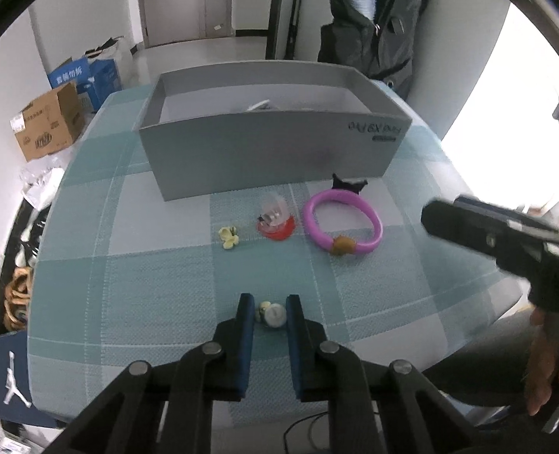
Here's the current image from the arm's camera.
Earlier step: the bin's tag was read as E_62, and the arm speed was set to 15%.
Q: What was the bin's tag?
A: The bin's tag was E_62.
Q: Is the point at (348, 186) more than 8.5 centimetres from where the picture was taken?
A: yes
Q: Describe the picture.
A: A black gripper reaches over a checked tablecloth with several small objects and an open grey bin on it.
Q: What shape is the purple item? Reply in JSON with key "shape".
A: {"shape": "ring"}
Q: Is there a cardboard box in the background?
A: Yes, a cardboard box is in the background.
